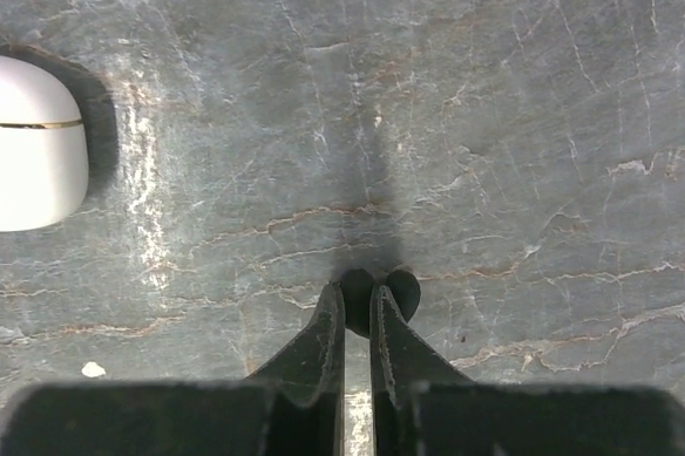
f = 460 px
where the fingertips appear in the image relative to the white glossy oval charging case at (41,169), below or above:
Below
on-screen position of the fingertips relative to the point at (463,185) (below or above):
Below
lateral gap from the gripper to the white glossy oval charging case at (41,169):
Left: 0.079 metres
